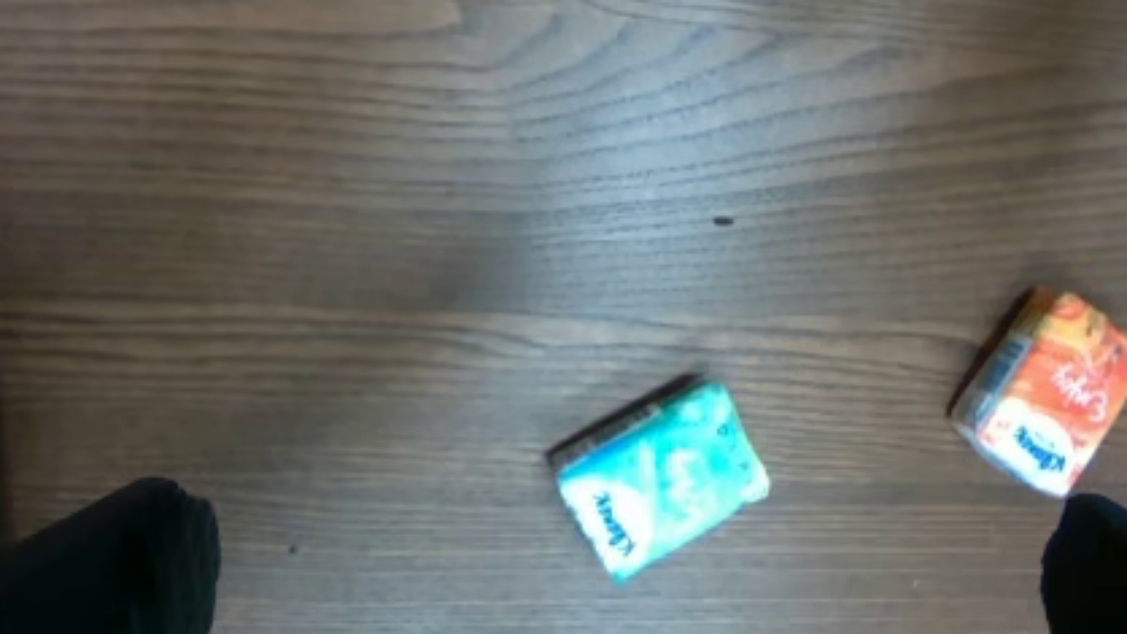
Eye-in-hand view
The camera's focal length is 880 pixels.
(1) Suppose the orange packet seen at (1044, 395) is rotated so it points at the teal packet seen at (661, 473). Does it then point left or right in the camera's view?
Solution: Left.
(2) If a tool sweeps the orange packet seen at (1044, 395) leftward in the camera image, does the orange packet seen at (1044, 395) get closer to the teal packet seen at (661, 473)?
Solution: Yes.
